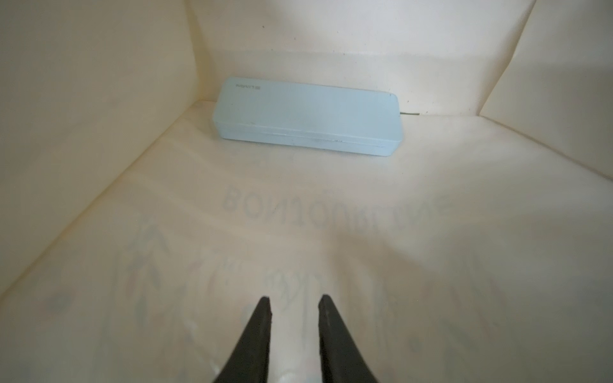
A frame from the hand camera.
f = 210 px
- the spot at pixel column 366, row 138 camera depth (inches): 10
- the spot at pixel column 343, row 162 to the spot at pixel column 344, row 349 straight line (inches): 8
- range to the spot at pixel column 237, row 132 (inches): 10
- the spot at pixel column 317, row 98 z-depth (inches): 10
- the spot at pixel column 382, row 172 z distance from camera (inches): 10
